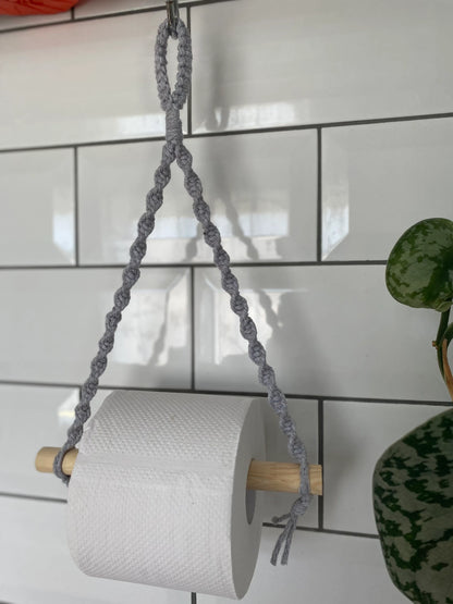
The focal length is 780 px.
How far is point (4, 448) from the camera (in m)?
0.572
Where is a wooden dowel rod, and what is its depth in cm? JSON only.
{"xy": [255, 472], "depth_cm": 45.6}
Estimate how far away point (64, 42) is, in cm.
54.9
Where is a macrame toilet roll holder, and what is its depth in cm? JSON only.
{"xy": [219, 261], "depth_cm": 46.5}
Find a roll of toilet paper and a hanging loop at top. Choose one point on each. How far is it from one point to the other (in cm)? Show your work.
Roll of toilet paper: at (168, 491), depth ≈ 43.4 cm
Hanging loop at top: at (182, 65), depth ≈ 46.5 cm
Offset in the image plane ≈ 24.6 cm
Depth offset = 46.5 - 43.4 = 3.1 cm
Distance = sqrt(offset in the image plane^2 + depth offset^2) = sqrt(24.6^2 + 3.1^2) = 24.8 cm
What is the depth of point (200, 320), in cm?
53.0
